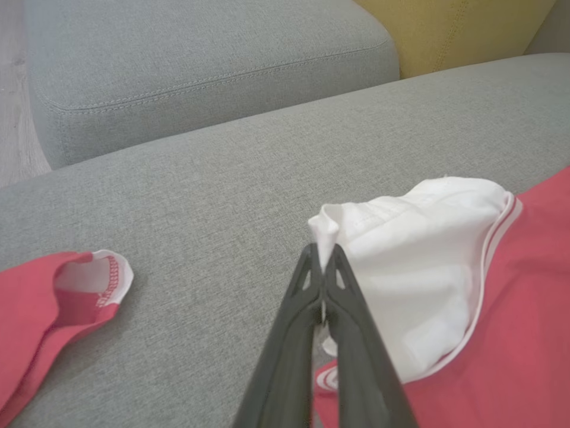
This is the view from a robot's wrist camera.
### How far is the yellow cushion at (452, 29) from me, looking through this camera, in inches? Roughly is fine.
Around 18 in.

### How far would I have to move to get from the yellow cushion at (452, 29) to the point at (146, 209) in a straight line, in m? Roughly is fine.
I'd say 0.55 m.

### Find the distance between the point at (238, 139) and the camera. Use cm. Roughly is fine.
26 cm, roughly.

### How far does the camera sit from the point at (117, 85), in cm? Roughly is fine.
36 cm from the camera.

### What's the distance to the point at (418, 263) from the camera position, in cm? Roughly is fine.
About 12 cm from the camera.

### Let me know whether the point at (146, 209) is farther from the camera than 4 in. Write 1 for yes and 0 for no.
1

